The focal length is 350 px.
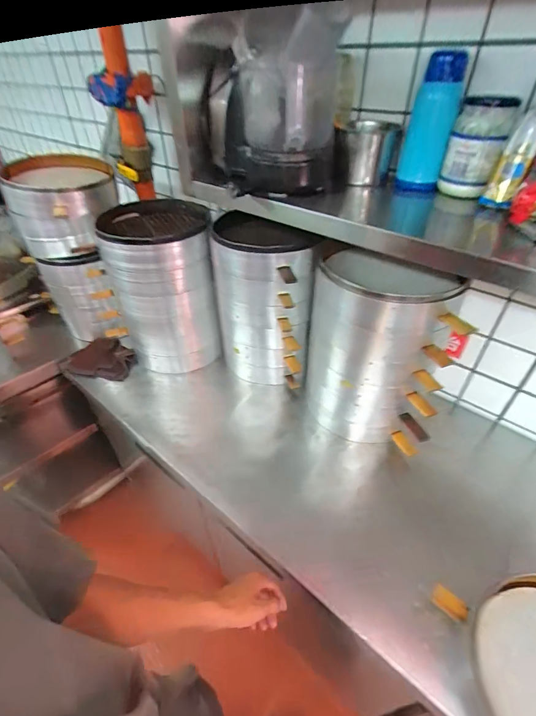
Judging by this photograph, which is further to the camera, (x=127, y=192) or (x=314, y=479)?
(x=127, y=192)

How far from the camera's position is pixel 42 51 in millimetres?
1233

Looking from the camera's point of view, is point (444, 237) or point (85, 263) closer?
point (444, 237)

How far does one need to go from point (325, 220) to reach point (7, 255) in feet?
4.247

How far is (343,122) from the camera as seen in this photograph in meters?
0.706

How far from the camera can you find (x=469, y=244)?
619 mm

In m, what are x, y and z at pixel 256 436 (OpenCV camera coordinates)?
(-0.029, 0.191, 0.853)

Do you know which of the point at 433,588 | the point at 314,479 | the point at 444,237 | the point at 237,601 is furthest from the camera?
the point at 314,479

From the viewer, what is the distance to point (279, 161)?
2.070 ft

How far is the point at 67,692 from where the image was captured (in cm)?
21.8

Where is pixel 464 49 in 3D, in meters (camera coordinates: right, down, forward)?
(0.309, -0.484, 0.551)

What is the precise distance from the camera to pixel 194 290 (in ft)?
2.863

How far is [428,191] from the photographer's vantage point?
65.6 cm

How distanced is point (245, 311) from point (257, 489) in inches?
16.26

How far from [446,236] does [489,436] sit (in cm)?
53.5

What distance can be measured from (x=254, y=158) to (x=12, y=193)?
632 mm

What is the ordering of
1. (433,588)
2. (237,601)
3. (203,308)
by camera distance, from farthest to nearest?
(203,308) → (433,588) → (237,601)

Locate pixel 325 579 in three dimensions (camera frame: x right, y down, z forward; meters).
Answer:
(0.106, 0.406, 0.642)

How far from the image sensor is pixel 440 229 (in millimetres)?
682

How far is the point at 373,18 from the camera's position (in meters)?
0.644

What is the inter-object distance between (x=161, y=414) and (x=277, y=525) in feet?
1.333

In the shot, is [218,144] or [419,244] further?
[218,144]

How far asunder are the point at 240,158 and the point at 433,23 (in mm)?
406
